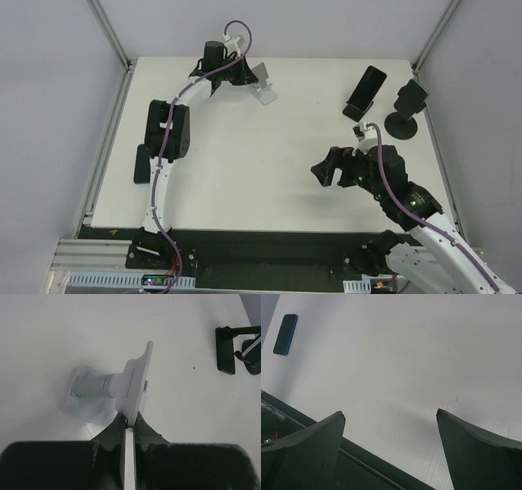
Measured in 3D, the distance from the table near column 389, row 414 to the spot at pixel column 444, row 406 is 4.5 in.
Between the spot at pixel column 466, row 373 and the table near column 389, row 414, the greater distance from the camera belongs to the table near column 389, row 414.
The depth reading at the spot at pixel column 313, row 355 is 18.8 in.
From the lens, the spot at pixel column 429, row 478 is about 11.5 in away.
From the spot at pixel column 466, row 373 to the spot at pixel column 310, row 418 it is 16.3 in.
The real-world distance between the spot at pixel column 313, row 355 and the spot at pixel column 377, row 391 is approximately 10.1 in.
